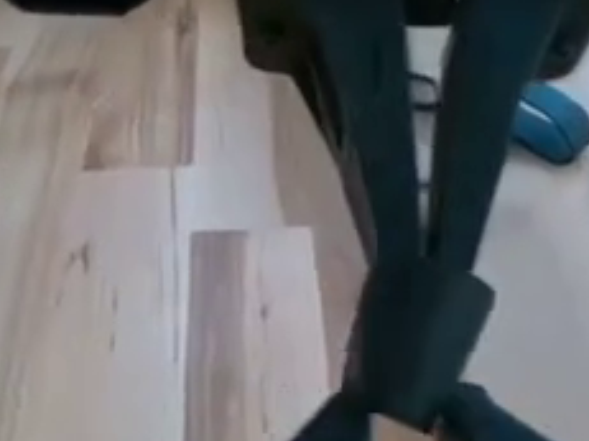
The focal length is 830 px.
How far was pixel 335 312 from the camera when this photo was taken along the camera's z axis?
0.27 metres

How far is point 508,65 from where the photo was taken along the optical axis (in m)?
0.14

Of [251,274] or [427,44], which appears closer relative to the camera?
[251,274]

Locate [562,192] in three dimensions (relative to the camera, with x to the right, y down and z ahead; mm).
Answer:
(104, -11, 318)

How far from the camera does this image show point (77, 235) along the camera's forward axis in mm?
305

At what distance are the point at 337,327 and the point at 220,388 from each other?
0.04 meters

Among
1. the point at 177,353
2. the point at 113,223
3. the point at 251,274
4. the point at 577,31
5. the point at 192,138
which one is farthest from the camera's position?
the point at 192,138

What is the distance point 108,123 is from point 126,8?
166mm

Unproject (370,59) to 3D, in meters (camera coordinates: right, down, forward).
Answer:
(0.013, -0.027, 0.143)

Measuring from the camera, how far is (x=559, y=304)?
27.4cm

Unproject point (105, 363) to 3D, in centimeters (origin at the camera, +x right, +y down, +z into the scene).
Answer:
(-5.9, 4.5, 26.0)

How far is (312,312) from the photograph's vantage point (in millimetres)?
275

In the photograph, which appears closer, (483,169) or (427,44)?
(483,169)

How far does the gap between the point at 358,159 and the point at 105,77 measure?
0.872ft

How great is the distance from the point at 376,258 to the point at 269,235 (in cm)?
16.6

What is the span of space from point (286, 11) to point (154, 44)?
10.02 inches

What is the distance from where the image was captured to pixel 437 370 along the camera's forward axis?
12.8cm

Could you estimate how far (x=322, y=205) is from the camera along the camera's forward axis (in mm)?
315

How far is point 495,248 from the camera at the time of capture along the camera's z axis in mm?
296

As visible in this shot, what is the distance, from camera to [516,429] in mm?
87

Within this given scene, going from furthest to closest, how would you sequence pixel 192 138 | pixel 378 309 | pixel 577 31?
pixel 192 138 > pixel 577 31 > pixel 378 309

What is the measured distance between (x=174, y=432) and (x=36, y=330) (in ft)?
0.21

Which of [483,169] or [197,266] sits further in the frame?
[197,266]
